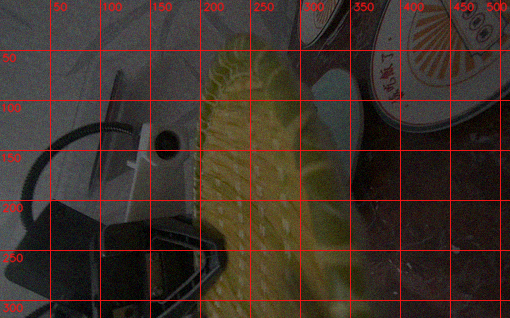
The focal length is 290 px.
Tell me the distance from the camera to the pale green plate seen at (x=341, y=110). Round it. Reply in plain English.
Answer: The pale green plate seen at (x=341, y=110) sits about 0.35 m away.
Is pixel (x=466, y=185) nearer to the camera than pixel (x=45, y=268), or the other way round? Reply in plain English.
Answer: That would be pixel (x=466, y=185).
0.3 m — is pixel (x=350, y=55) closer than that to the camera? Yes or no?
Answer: no
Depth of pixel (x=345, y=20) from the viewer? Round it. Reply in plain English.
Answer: That's 0.42 m.
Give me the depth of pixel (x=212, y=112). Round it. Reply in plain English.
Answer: Estimated at 0.15 m.
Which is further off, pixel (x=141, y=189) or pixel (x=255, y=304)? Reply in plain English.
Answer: I'd go with pixel (x=141, y=189).
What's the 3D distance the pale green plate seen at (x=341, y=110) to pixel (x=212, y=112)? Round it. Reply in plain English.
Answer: I'd say 0.24 m.
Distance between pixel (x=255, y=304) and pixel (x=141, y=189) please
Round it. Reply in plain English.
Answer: My estimate is 0.14 m.
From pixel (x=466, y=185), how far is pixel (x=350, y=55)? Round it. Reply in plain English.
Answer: My estimate is 0.23 m.
